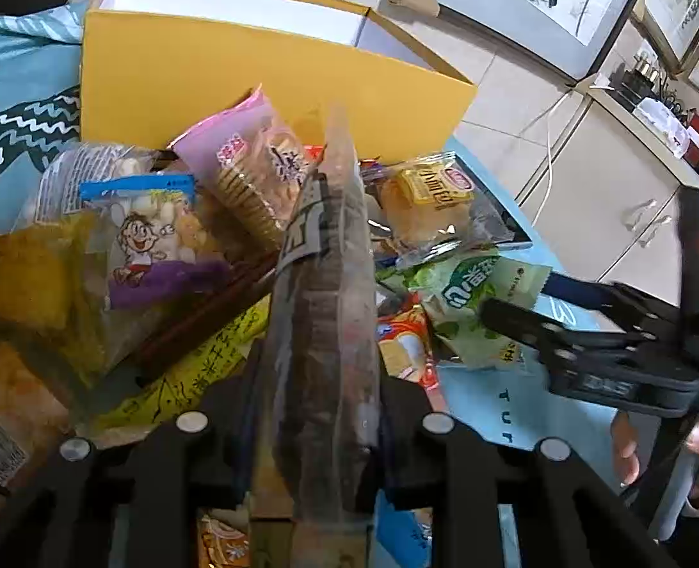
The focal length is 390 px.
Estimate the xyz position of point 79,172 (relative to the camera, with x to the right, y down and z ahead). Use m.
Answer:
(-0.155, -0.062, 0.181)

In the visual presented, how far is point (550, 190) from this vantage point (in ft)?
3.690

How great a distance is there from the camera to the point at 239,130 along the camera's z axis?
0.194 metres

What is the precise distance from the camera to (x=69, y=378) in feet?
0.458

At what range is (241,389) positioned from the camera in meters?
0.090

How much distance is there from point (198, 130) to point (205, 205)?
41mm

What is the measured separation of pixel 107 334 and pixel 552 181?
127.4cm

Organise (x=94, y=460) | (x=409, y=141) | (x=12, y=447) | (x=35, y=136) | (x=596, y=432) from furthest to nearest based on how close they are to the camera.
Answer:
(x=409, y=141) > (x=596, y=432) > (x=35, y=136) > (x=12, y=447) > (x=94, y=460)

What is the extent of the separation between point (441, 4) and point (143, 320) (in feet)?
2.261

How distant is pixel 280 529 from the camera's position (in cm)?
6.6

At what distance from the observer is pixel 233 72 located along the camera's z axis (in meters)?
0.224

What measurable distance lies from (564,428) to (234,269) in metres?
0.264

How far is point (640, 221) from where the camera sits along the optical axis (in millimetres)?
883

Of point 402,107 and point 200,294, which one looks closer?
point 200,294

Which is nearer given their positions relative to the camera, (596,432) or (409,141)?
(596,432)

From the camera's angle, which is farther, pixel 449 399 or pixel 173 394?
pixel 449 399

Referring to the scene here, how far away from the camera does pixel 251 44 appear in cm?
21.3

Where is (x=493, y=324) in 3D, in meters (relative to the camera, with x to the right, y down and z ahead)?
(0.081, 0.024, 0.210)

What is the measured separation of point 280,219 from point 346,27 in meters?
0.370

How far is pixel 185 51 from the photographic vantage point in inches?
7.80

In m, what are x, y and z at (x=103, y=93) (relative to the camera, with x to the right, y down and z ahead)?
(-0.157, -0.121, 0.195)

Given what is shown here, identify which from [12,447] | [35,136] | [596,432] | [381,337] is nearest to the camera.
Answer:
[12,447]

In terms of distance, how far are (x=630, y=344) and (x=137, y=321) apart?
238mm
